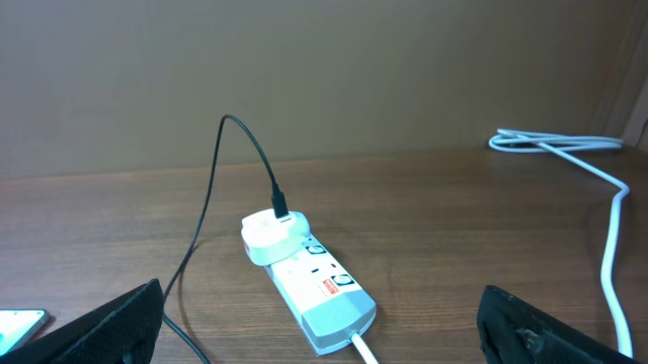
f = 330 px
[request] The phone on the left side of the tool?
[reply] yep
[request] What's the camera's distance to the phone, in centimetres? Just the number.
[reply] 31.7
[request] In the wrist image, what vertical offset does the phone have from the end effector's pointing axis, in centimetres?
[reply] down: 18.6
